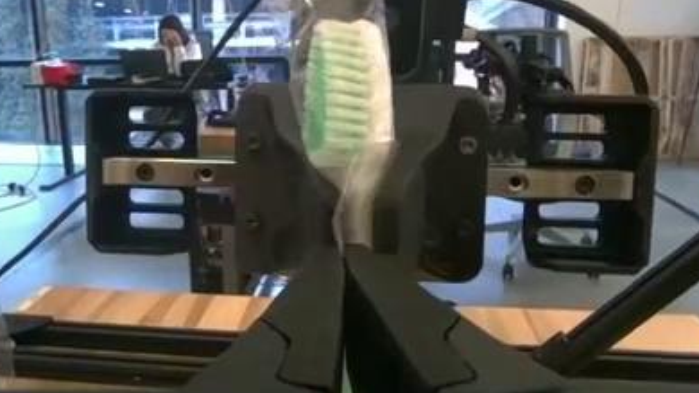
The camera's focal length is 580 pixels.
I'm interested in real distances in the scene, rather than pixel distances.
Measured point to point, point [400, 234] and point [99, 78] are 4045 millimetres apart.
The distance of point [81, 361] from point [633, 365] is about 494 millimetres.
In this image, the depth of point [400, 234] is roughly 123 millimetres.
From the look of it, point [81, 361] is 524 millimetres from the camera.
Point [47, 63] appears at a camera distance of 3650 millimetres.
